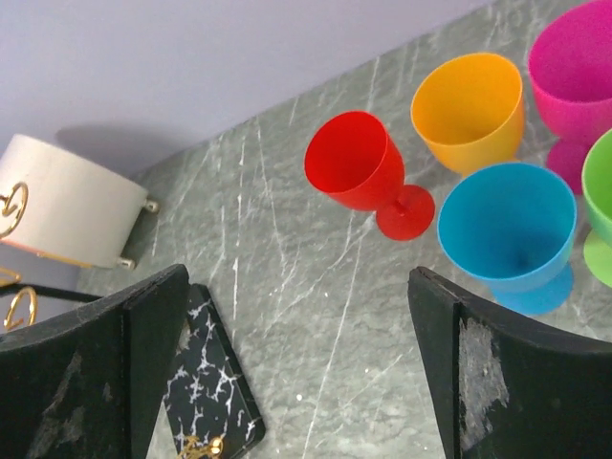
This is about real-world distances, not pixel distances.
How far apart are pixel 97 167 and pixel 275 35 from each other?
37.1 cm

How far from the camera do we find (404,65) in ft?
1.789

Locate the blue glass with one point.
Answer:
(507, 229)

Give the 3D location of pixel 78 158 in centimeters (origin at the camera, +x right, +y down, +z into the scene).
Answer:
(-38.7, -11.3, 61.6)

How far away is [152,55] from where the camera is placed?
566 millimetres

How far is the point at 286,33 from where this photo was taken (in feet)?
1.769

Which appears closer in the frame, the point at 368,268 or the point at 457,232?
the point at 457,232

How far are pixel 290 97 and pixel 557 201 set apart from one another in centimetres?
49.8

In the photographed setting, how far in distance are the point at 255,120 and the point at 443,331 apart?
641mm

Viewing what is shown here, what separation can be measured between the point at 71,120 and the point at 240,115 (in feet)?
1.047

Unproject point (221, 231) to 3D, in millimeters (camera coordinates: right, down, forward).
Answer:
(-157, 9, 646)

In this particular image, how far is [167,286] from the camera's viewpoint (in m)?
0.128

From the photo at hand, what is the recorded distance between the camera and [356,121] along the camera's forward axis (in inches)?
13.90

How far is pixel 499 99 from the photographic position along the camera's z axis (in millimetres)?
314

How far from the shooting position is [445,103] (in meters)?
0.330

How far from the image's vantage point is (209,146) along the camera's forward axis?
74.6cm

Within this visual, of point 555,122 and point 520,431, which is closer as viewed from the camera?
point 520,431

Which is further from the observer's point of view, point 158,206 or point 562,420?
point 158,206
